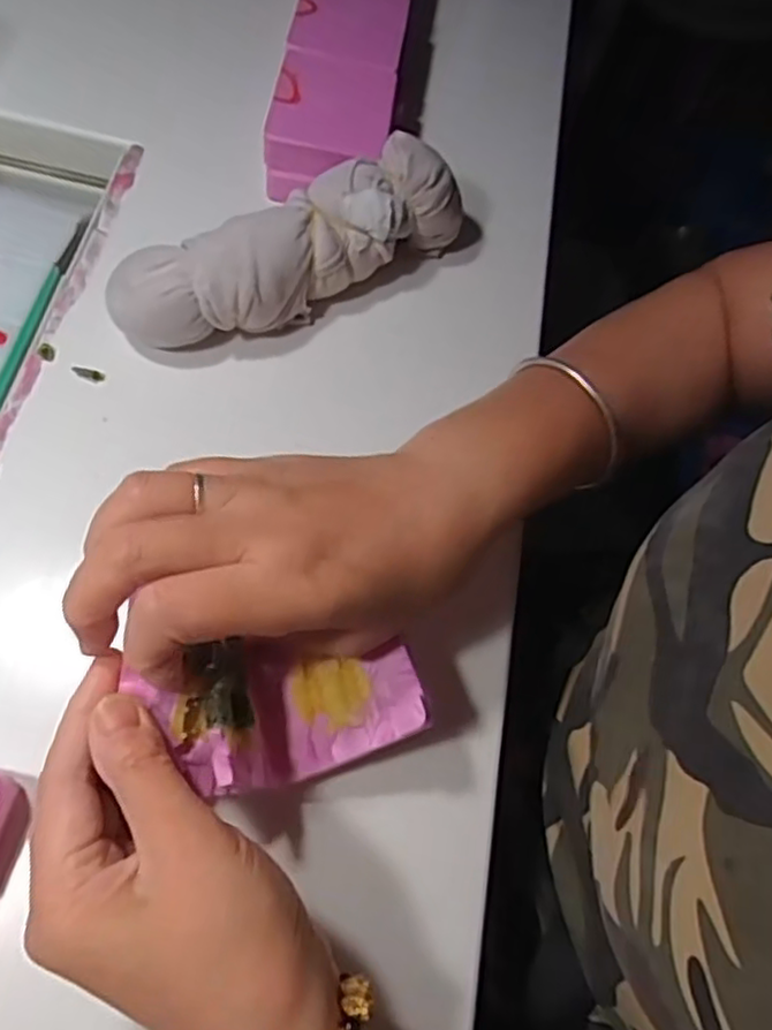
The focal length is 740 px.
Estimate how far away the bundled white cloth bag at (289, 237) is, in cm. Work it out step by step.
Edges: (118, 329), (453, 175)
Actual size ~ 19.0 cm
Apparent size = sqrt((453 - 118)**2 + (329 - 175)**2) = 369 px
Depth = focal length * actual size / apparent size = 740 * 19.0 / 369 = 38.1 cm
